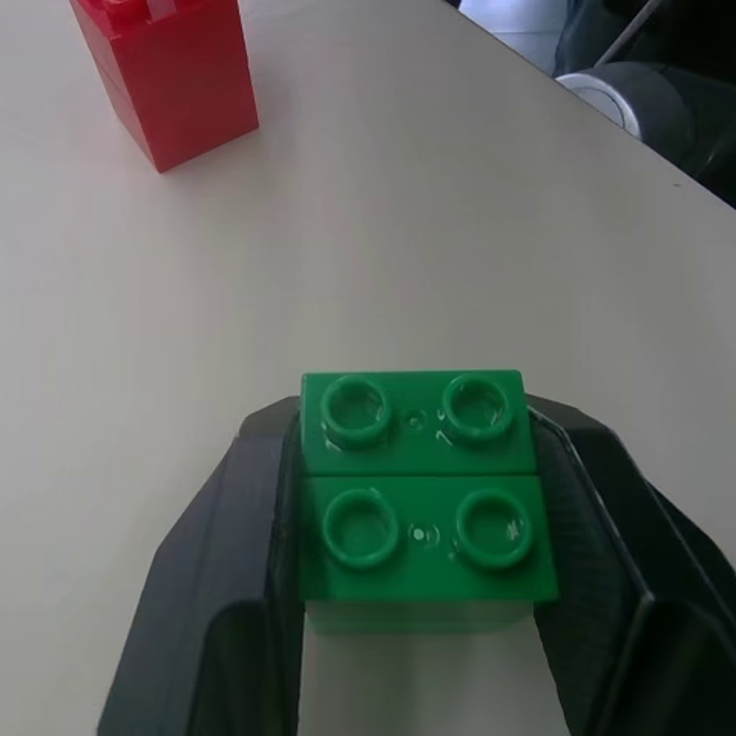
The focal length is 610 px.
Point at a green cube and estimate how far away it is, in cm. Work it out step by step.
Position in the image: (440, 422)
Endpoints: (301, 425), (527, 422)
Apparent size = sqrt((527 - 301)^2 + (425 - 422)^2) = 226 px
Real size ≈ 3.1 cm
Depth = focal length * real size / apparent size = 610 * 3.1 / 226 = 8.4 cm
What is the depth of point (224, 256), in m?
0.133
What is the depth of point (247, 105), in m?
0.146
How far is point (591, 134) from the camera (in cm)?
14.6
